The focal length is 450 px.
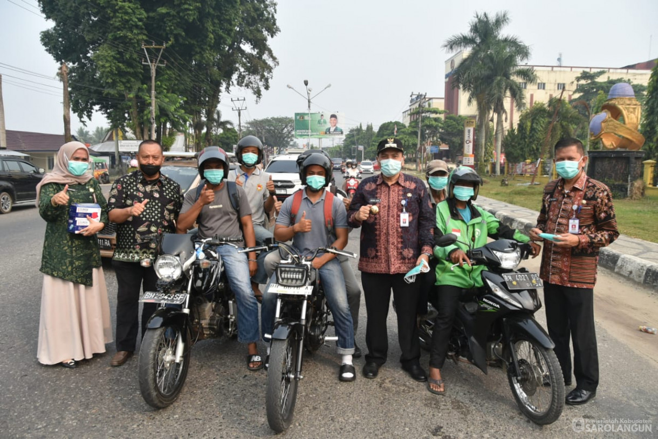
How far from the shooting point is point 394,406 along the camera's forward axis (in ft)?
10.1

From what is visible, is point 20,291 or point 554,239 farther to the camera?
point 20,291

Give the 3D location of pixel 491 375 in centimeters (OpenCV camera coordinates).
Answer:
(128, 123, 356)

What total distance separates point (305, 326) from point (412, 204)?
1.21 meters

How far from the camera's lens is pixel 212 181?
3.65 m

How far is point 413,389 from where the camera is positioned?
3.33 m

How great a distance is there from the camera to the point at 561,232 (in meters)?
3.20

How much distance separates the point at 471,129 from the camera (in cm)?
2708

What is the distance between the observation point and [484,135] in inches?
1436

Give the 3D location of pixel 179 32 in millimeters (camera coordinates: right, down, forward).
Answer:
(-9018, -11309, 27312)

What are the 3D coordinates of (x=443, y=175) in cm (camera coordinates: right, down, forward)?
(120, -46, 476)

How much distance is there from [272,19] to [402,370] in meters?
38.2

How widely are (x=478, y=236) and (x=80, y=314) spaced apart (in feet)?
10.5

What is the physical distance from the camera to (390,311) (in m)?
5.25

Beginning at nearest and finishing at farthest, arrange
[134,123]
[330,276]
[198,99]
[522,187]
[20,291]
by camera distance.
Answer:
[330,276]
[20,291]
[522,187]
[134,123]
[198,99]

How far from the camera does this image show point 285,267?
3.02 metres

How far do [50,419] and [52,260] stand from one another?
1227mm

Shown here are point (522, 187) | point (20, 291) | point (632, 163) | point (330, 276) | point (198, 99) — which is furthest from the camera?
point (198, 99)

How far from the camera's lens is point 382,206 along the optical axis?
136 inches

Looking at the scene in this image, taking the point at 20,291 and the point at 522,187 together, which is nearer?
the point at 20,291

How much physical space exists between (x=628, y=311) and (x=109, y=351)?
5647 millimetres

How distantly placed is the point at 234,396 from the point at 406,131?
2570 inches

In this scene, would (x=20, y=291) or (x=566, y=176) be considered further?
(x=20, y=291)
